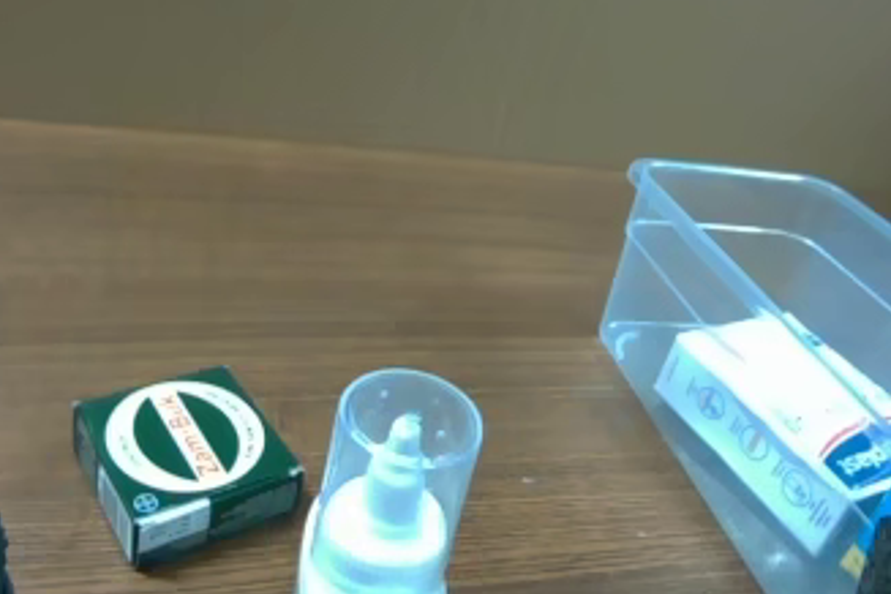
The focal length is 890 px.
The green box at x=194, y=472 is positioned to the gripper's left.
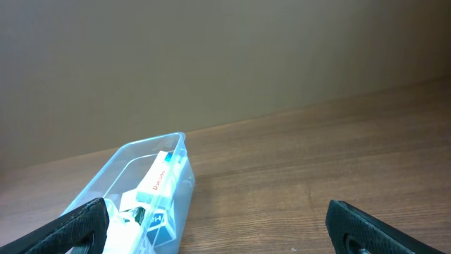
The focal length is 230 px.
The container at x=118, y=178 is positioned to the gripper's left.
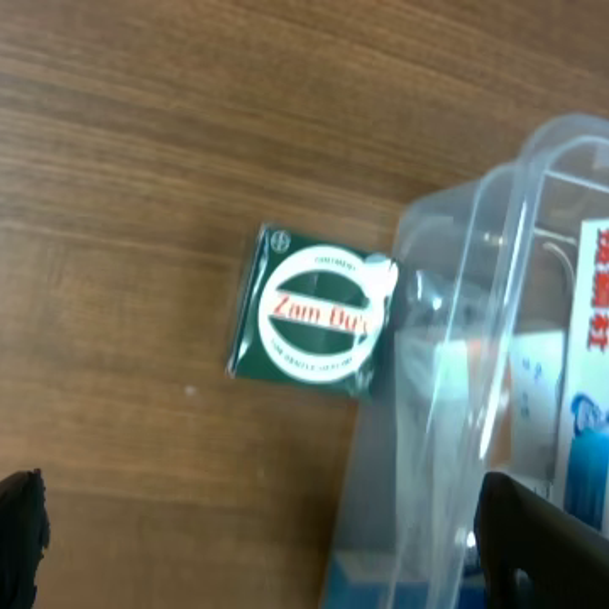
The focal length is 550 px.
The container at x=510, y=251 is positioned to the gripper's right.
